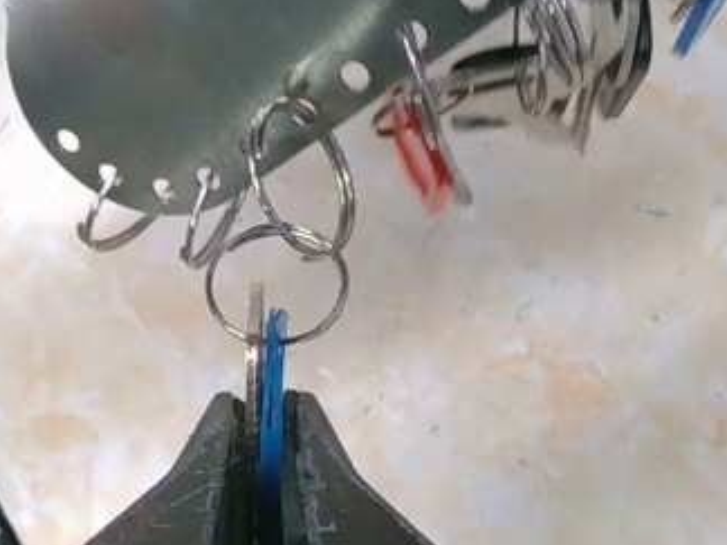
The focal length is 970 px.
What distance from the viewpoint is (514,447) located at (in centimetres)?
30.5

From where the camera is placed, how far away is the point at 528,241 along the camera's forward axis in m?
0.32

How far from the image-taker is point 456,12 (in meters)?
0.13

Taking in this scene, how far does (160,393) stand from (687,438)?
0.17 meters

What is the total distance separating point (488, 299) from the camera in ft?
1.03

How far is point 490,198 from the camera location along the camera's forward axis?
0.32 metres

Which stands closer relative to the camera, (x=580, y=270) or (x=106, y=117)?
(x=106, y=117)

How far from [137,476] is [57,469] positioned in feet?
0.09

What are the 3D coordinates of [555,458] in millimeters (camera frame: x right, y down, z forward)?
(59, 58, 303)

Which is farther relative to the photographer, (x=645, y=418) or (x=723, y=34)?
(x=723, y=34)

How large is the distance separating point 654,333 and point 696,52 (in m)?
0.09

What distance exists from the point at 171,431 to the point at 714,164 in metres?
0.19

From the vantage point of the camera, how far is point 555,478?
11.89 inches

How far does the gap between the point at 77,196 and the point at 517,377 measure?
16.0cm

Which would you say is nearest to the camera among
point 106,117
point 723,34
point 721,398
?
point 106,117

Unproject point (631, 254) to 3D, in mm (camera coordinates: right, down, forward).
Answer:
(84, -6, 314)

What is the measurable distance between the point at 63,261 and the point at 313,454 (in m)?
0.23

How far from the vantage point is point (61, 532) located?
309 mm

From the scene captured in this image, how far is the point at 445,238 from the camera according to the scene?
1.045 feet

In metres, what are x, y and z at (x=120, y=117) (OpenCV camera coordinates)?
(-0.038, -0.024, 0.148)

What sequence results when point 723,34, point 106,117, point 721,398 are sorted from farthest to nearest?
point 723,34
point 721,398
point 106,117

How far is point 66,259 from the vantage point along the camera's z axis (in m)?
0.33
